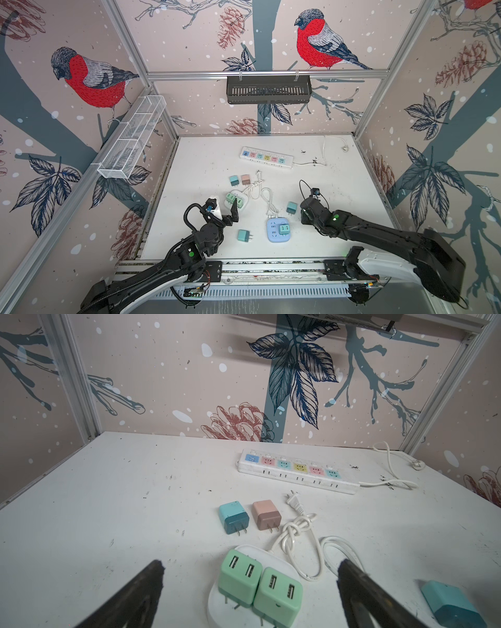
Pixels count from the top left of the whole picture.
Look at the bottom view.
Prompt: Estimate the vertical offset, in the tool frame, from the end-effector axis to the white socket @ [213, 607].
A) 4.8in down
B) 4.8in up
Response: A

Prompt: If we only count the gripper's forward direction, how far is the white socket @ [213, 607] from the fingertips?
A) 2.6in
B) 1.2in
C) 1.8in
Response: C

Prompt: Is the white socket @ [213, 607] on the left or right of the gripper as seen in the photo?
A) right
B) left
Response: B

